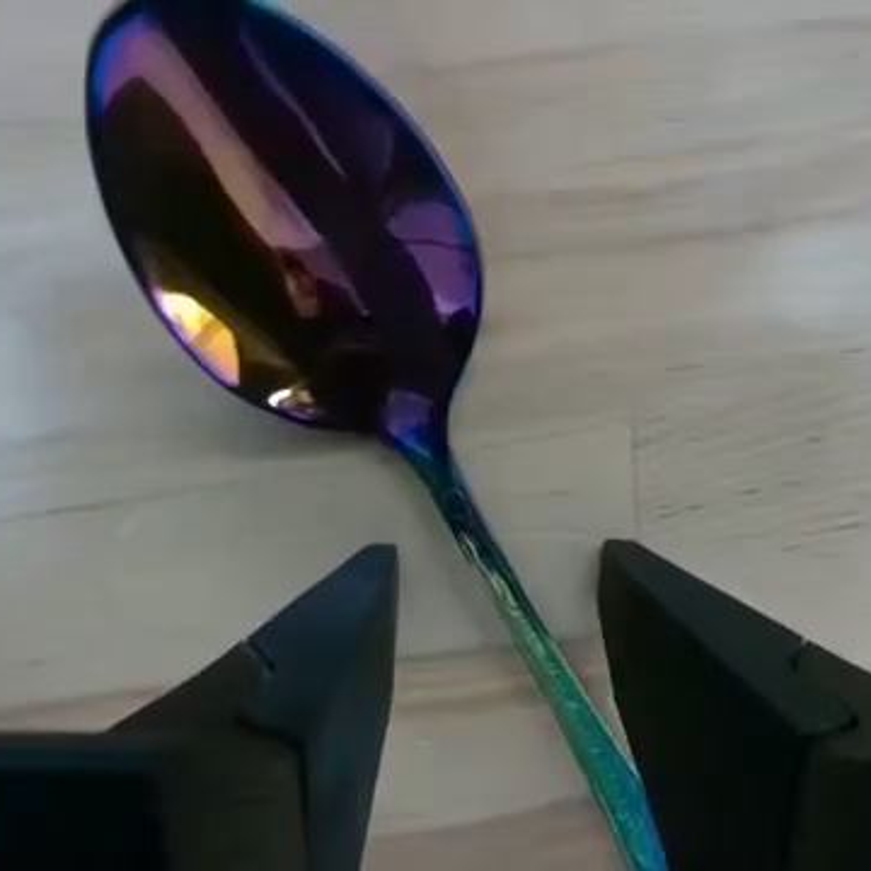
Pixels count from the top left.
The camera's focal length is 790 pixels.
Aligning the TCP with the iridescent purple-teal spoon at pixel (284, 223) requires a shift to the left.
